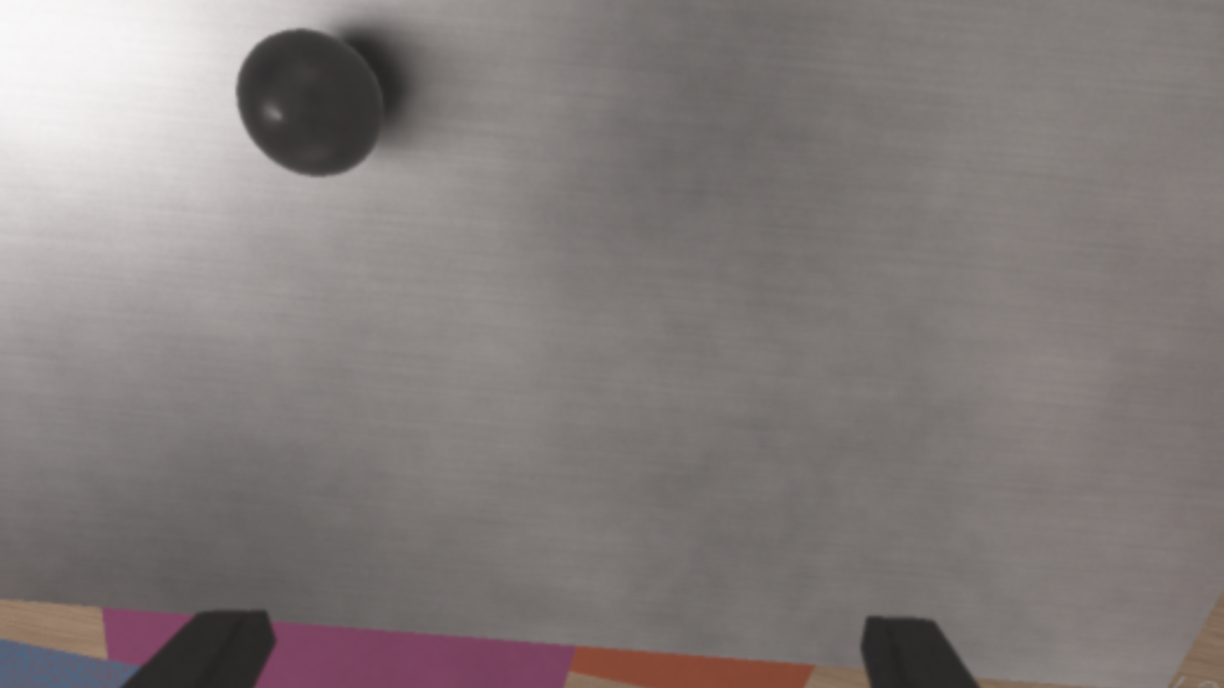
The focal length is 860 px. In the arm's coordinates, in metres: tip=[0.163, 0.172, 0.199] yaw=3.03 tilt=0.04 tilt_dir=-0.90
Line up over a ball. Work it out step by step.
Ball: at (308, 103)
Going straight down, the gripper lands at: (624, 294)
Offset right in the image ≈ -0.059 m
Offset up in the image ≈ 0.049 m
Image right, in the arm's axes = (cos(yaw), sin(yaw)) = (cos(3.03), sin(3.03)) = (-0.994, 0.111)
Image up, in the arm's axes = (-sin(yaw), cos(yaw)) = (-0.111, -0.994)
Move = offset right · image right + offset up · image up = -0.059 · (-0.994, 0.111) + 0.049 · (-0.111, -0.994) = (0.053, -0.055) m
New position = tip + move = (0.163, 0.172) + (0.053, -0.055) = (0.216, 0.117) m
Length of the move = √(0.053² + (-0.055)²) = 0.076 m
Lined up before moving (within 0.02 m)? 0.076 ≥ 0.02, so no
